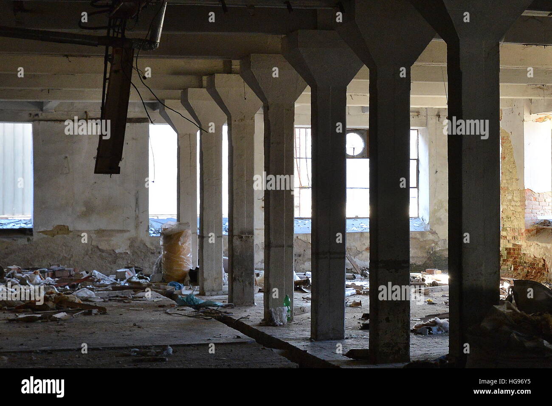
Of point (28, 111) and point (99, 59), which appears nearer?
point (99, 59)

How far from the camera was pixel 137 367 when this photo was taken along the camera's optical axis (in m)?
6.72

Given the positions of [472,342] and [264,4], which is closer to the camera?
[472,342]

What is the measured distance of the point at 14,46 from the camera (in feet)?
32.6

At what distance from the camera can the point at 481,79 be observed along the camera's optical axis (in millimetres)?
5762

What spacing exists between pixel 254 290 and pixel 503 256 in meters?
7.94

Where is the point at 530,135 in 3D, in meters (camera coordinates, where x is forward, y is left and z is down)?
(16.97, -6.82, -1.81)

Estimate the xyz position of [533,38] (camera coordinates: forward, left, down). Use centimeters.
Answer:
(955, -388, -247)

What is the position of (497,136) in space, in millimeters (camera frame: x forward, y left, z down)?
(5836, -2036, -611)

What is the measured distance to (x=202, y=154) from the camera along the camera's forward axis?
13.9 m

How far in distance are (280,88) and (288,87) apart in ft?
0.39

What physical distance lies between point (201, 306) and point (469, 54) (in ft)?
25.5

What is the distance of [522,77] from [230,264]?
7343 mm

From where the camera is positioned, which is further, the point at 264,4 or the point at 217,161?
the point at 217,161

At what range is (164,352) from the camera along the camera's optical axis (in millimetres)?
7500

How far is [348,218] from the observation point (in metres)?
19.6

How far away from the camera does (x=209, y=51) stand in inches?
412

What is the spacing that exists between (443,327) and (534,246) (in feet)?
29.1

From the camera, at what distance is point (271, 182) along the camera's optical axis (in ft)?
33.6

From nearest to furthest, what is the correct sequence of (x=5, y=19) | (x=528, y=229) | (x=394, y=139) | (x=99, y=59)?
(x=394, y=139) < (x=5, y=19) < (x=99, y=59) < (x=528, y=229)

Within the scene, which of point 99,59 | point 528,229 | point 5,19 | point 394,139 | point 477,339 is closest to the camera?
point 477,339

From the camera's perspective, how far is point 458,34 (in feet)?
18.7

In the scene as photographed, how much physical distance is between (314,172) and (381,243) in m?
1.79
